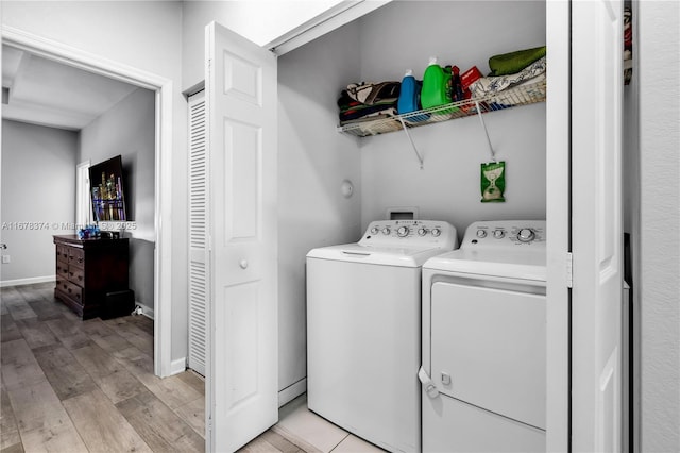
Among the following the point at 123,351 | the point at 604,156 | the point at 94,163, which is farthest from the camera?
the point at 94,163

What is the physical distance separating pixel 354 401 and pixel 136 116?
4025mm

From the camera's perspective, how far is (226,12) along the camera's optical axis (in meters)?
1.93

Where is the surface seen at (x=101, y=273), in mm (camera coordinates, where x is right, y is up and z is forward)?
(-2788, -553, 3859)

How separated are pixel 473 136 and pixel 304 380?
187 cm

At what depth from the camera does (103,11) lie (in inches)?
77.4

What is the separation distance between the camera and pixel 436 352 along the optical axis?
55.7 inches

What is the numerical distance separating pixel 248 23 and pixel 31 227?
235 inches

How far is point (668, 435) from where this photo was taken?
812 millimetres

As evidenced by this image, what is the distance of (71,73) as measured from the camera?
11.9 ft

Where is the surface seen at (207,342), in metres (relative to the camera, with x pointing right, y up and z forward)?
(-0.59, -0.52, 1.47)

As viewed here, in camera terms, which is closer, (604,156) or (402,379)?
(604,156)

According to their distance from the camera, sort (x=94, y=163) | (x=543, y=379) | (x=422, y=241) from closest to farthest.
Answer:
(x=543, y=379), (x=422, y=241), (x=94, y=163)

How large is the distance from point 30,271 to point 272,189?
241 inches

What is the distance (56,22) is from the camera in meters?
1.80

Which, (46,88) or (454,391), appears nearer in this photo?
(454,391)

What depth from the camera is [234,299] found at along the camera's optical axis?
1575 mm

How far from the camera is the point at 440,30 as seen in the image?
217 centimetres

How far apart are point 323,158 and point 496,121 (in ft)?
3.55

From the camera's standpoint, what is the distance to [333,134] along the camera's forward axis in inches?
90.4

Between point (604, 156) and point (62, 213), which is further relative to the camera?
point (62, 213)

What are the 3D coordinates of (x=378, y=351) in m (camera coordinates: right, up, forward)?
(0.19, -0.60, 1.59)

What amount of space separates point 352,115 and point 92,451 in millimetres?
2329
